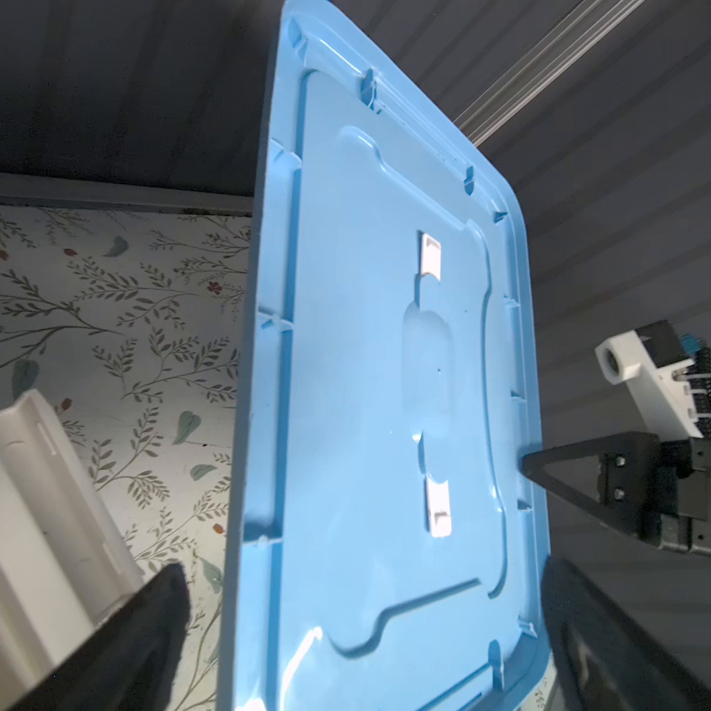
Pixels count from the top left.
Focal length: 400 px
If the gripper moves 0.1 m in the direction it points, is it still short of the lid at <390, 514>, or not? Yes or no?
no
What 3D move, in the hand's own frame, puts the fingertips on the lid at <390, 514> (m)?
0.014 m right, then 0.060 m down, then 0.076 m forward
